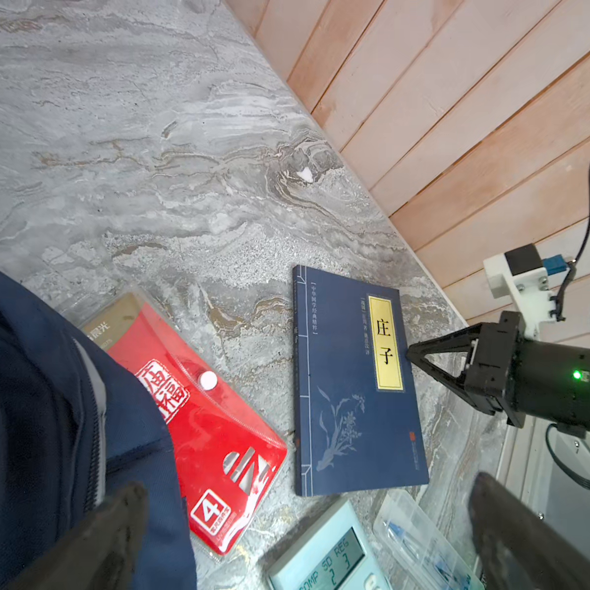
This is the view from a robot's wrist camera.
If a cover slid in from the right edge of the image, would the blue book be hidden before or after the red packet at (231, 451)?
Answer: before
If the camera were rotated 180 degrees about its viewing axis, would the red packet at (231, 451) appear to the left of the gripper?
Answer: no
